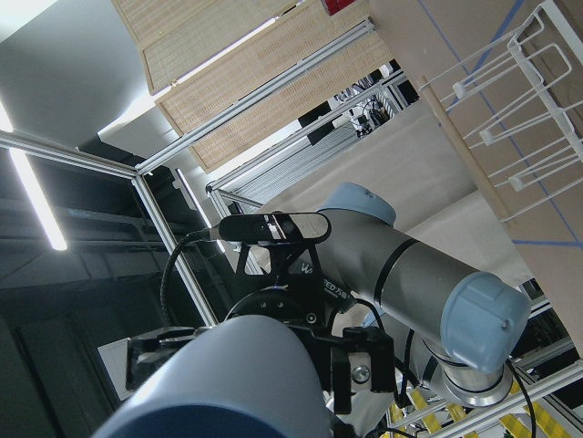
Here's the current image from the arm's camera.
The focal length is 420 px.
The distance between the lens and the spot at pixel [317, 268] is 14 inches.
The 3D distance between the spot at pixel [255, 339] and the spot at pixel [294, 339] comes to 1 inch.
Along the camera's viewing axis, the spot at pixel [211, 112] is 72 inches out.
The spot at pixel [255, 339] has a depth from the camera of 7 inches.
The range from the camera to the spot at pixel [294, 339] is 7 inches.
